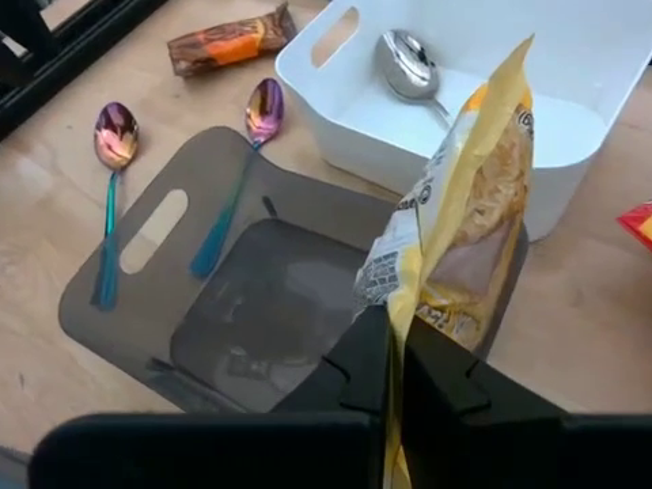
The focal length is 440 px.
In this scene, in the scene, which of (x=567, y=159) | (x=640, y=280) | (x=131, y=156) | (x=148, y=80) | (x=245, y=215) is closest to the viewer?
(x=640, y=280)

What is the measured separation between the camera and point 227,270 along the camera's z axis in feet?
0.994

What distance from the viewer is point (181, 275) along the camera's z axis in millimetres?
312

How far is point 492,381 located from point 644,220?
0.581ft

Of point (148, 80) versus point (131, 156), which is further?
point (148, 80)

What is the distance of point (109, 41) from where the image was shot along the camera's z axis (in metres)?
0.502

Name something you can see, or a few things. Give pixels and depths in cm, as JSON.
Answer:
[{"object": "yellow food packet", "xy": [462, 223], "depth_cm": 10.0}, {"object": "grey bin", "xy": [250, 306], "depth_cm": 28.4}, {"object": "silver spoon", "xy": [408, 61], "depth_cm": 33.0}, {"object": "white bin", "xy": [584, 82], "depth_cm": 28.9}]

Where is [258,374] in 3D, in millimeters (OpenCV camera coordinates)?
(-39, 76, 258)

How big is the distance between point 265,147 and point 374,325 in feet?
0.958

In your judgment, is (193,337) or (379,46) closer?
(193,337)

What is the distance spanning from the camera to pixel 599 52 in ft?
0.887

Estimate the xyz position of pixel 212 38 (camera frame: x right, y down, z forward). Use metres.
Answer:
(-0.107, -0.195, 0.418)

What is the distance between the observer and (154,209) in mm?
352

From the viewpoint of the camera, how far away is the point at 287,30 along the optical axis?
0.423 metres

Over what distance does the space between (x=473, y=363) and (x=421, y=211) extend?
4.0 cm

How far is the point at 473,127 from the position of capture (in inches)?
3.97

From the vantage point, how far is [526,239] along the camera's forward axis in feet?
0.844

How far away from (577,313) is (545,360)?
0.033 meters
